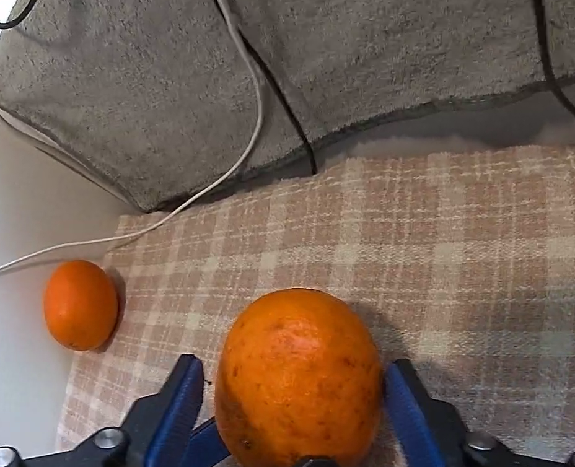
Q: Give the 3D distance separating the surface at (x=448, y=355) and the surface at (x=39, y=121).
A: approx 318 mm
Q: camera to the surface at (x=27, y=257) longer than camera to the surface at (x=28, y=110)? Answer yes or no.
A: yes
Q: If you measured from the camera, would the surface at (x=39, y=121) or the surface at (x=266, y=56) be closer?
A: The surface at (x=266, y=56) is nearer.
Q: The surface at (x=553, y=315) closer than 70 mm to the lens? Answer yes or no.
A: no
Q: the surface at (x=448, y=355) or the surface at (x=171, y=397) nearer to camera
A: That would be the surface at (x=171, y=397).
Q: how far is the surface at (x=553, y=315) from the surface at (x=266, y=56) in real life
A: Approximately 166 mm.
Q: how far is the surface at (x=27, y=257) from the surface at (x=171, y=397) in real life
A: About 270 mm apart.
